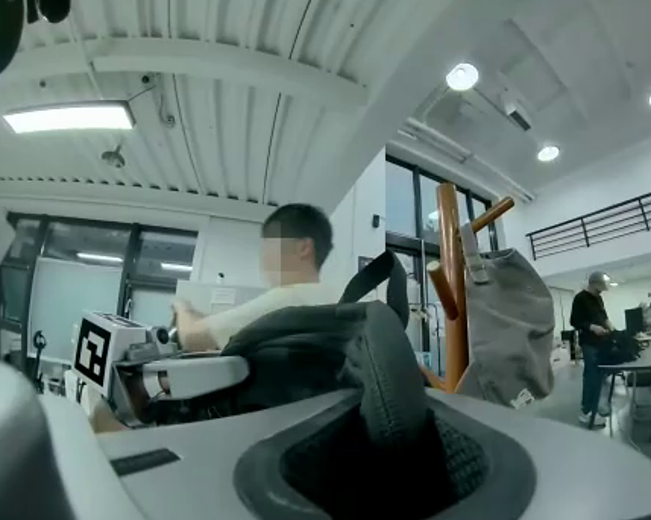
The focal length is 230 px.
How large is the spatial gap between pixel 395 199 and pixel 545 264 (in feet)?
14.62

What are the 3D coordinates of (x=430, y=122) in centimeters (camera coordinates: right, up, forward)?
(188.6, 276.2, 379.0)

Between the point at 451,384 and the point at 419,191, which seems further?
the point at 419,191

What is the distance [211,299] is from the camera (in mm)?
2190

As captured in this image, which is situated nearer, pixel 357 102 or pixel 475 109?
pixel 357 102

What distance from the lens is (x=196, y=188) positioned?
262.2 cm

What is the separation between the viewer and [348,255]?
125.42 inches

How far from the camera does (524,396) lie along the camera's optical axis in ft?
0.52

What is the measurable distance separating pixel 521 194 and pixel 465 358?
7.17m

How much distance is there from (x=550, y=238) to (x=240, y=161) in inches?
267.12

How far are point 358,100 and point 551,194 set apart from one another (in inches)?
249.31

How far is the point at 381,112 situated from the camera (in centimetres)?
115.0

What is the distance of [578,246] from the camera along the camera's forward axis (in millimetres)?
3256

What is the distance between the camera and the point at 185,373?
179 millimetres

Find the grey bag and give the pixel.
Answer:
(507, 310)

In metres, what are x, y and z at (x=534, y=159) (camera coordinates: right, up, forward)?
(4.820, 2.590, 3.785)

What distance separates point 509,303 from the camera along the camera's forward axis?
0.19m

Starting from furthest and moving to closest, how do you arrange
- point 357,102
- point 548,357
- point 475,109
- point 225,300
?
point 475,109
point 225,300
point 357,102
point 548,357

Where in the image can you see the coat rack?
(449,281)
